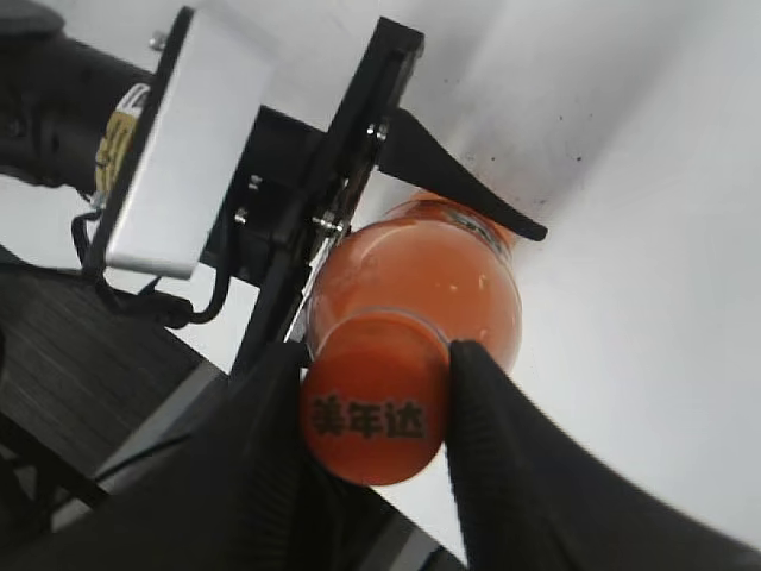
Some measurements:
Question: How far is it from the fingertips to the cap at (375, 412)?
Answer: That's about 0.018 m.

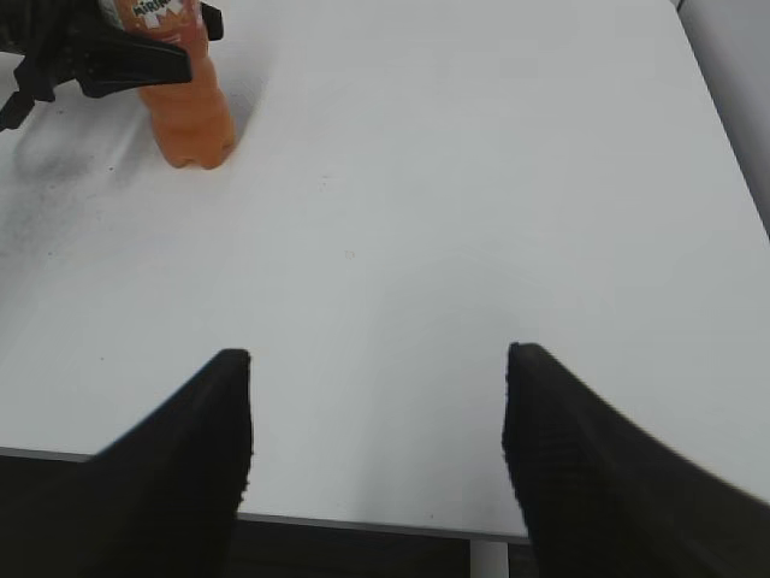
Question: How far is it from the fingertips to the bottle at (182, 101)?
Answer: That's about 0.385 m.

